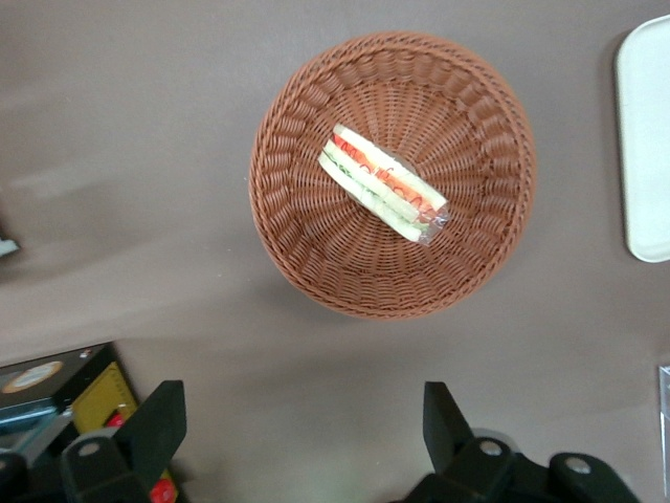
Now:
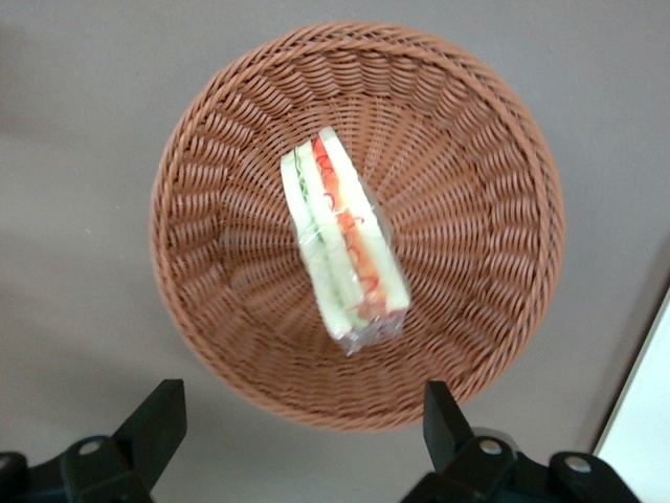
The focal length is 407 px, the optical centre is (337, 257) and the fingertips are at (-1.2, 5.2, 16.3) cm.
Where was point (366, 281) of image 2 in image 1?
[414, 201]
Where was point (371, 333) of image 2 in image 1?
[434, 228]
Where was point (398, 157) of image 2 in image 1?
[389, 117]
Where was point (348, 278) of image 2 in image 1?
[403, 205]
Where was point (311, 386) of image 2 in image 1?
[413, 291]
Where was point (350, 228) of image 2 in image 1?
[387, 178]
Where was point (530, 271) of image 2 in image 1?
[512, 141]
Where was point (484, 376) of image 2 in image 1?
[518, 223]
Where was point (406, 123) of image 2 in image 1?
[382, 92]
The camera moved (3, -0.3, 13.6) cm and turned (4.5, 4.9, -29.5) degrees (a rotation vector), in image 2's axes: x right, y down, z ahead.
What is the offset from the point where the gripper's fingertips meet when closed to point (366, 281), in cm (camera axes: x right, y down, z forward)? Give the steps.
Match in image 1: (414, 201)
Lens distortion: small
With the camera's turn undone = (414, 201) rotated by (-4.5, -4.9, 29.5) degrees = (389, 268)
Parallax in x = 389 - 366 = 23 px
Pixels from centre = 389 - 337 = 52 px
Depth = (focal length * move right - pixels from centre * move ahead) / parallax = (407 * 3 - 52 * 13.6) / 23 = (1221 - 707.2) / 23 = 513.8 / 23 = 22.3 cm
Right of the camera = (x - centre x) * depth / focal length = (366 - 337) * 22.3 / 407 = 1.6 cm
Down from the camera = (y - centre y) * depth / focal length = (281 - 257) * 22.3 / 407 = 1.3 cm
From the fingertips = (right, down, depth) - fingertips = (1.6, 1.3, 22.3) - (-1.2, 5.2, 16.3) = (2.8, -3.9, 6.0) cm
Between the fingers? no
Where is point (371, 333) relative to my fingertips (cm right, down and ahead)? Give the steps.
Match in image 1: (434, 228)
Lens distortion: small
With the camera's turn undone = (434, 228) rotated by (-4.5, -4.9, 29.5) degrees = (393, 301)
Parallax in y = 301 - 333 = -32 px
Pixels from centre = 301 - 257 = 44 px
Depth = (focal length * move down - pixels from centre * move ahead) / parallax = (407 * (-0.3) - 44 * 13.6) / (-32) = (-122.1 - 598.4) / (-32) = -720.5 / (-32) = 22.5 cm
Right of the camera = (x - centre x) * depth / focal length = (371 - 337) * 22.5 / 407 = 1.9 cm
Down from the camera = (y - centre y) * depth / focal length = (333 - 257) * 22.5 / 407 = 4.2 cm
From the fingertips = (right, down, depth) - fingertips = (1.9, 4.2, 22.5) - (-1.2, 5.2, 16.3) = (3.1, -1.0, 6.2) cm
Between the fingers? no
